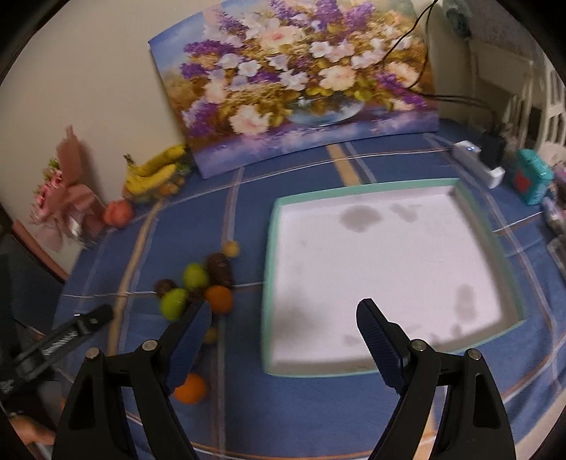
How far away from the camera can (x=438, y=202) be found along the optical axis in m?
0.257

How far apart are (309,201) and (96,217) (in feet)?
2.003

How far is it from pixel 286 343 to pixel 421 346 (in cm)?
16.4

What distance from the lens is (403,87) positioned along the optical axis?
31.8 centimetres

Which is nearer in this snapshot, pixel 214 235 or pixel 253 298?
pixel 253 298

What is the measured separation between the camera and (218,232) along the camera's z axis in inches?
13.36

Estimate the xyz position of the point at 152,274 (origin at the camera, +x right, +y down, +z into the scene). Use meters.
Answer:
(-0.224, 0.053, 0.327)

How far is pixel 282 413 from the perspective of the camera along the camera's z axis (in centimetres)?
16.4

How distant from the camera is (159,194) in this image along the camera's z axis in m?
0.480

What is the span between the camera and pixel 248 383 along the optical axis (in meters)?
0.192

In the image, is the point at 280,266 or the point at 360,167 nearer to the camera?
the point at 280,266

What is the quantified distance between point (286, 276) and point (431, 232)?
198 mm

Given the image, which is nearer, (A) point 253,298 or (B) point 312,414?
(B) point 312,414

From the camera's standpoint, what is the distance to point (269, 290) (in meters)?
0.226

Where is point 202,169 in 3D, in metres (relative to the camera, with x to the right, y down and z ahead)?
(-0.183, -0.171, 0.457)

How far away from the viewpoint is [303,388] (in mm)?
176

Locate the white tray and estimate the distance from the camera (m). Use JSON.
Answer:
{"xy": [389, 276], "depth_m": 0.220}

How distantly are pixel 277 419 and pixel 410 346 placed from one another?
0.170 meters
